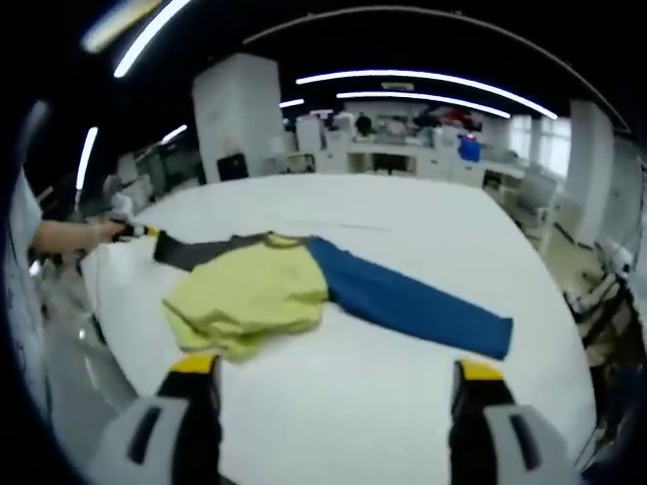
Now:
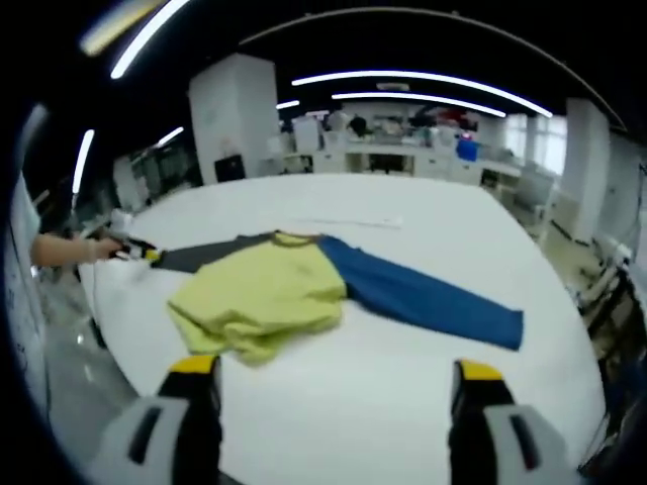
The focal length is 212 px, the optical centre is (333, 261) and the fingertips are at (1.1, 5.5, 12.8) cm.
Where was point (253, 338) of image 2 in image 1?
[236, 337]
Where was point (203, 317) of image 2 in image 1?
[193, 316]
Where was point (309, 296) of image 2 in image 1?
[292, 298]
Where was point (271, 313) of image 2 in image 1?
[254, 314]
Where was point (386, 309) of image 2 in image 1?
[367, 313]
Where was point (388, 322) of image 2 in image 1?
[366, 326]
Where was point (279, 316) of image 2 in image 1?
[261, 317]
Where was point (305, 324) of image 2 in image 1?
[285, 325]
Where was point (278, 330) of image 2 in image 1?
[259, 330]
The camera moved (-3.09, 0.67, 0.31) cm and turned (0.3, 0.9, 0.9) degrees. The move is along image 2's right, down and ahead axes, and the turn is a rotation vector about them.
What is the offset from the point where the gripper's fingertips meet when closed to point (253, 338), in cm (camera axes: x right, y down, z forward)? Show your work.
Match in image 1: (236, 337)
Lens distortion: too large to triangulate
Depth by eye ≈ 25.3 cm
Right of the camera ≈ -10.5 cm
Down from the camera ≈ 10.2 cm
From the fingertips = (right, down, depth) − fingertips = (-10.5, 10.2, 25.3) − (1.1, 5.5, 12.8) = (-11.6, 4.7, 12.5) cm
Between the fingers? no
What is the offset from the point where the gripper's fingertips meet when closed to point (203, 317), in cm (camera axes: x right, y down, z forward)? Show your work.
Match in image 1: (193, 316)
Lens distortion: too large to triangulate
Depth by eye ≈ 27.1 cm
Right of the camera ≈ -19.6 cm
Down from the camera ≈ 8.5 cm
From the fingertips = (right, down, depth) − fingertips = (-19.6, 8.5, 27.1) − (1.1, 5.5, 12.8) = (-20.7, 3.0, 14.3) cm
Between the fingers? no
